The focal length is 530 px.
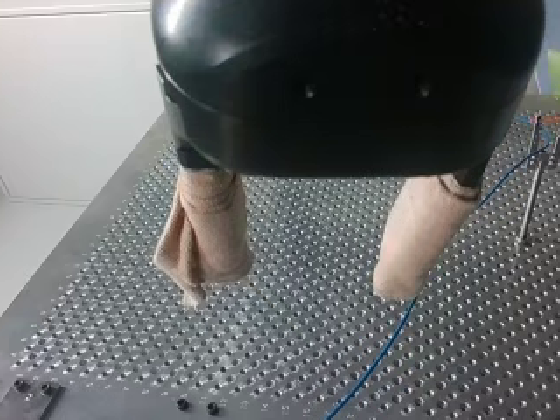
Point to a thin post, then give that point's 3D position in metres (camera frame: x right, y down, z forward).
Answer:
(534, 196), at (0.286, -0.015, 0.597)

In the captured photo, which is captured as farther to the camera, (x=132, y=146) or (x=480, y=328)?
(x=132, y=146)

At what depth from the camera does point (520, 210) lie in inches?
26.85

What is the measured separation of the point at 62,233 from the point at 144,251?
135.0cm

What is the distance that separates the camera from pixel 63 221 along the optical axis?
195.1 cm

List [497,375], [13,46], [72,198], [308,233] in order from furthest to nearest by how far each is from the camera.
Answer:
[72,198] > [13,46] > [308,233] > [497,375]

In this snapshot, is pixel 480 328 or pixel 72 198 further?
pixel 72 198

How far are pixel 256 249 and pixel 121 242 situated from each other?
0.607 ft

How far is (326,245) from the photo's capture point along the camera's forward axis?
0.67 metres

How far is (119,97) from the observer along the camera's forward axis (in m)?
1.68

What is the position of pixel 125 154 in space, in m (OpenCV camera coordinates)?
(-0.526, -0.187, 1.823)

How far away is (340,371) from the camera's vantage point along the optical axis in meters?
0.51

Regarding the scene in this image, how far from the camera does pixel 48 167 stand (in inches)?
76.10

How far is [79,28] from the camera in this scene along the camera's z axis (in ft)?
5.14

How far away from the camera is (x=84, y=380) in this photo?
53.6 centimetres

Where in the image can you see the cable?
(385, 349)

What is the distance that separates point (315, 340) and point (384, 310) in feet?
0.27

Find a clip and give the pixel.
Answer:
[550,132]

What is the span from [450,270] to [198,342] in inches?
11.64

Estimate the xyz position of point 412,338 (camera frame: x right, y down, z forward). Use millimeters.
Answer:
(135, 131, 537)
